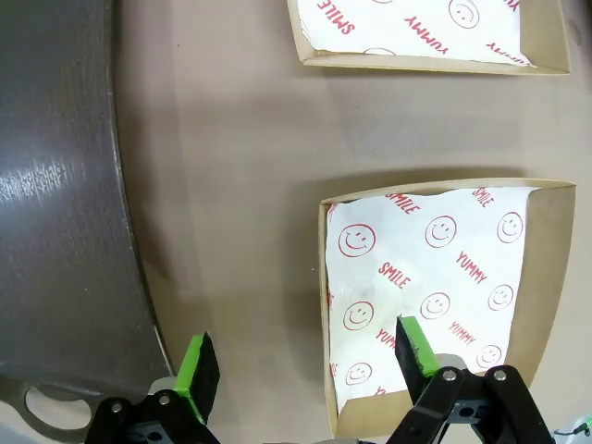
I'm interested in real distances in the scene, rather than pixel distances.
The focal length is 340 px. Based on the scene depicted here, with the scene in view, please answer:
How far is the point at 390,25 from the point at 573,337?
0.259 m

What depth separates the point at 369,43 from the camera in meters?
0.135

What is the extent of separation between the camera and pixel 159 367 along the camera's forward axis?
189 millimetres

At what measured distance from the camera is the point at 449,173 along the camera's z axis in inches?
6.10

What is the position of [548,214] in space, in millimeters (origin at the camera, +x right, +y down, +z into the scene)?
(140, -7, 147)

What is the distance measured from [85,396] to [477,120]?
0.321 m

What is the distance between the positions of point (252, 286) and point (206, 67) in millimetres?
112

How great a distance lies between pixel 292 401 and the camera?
0.650 ft

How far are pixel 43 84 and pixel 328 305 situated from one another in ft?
0.665

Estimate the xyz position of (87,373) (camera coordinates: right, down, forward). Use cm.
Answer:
(-15.0, 10.6, 19.2)

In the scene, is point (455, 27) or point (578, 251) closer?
point (455, 27)

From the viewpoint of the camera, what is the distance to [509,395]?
7.2 cm

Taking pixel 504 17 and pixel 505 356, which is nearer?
pixel 504 17

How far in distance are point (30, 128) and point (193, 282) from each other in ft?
0.437

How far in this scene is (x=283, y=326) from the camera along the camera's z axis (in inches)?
7.11

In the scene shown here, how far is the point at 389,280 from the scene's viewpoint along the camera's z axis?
0.172 meters

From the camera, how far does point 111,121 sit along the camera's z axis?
0.144 meters

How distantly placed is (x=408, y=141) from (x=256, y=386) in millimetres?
168

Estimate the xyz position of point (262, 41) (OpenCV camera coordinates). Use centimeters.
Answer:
(-1.5, -8.6, 13.9)

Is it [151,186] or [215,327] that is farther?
[215,327]

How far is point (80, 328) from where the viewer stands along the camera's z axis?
0.592ft
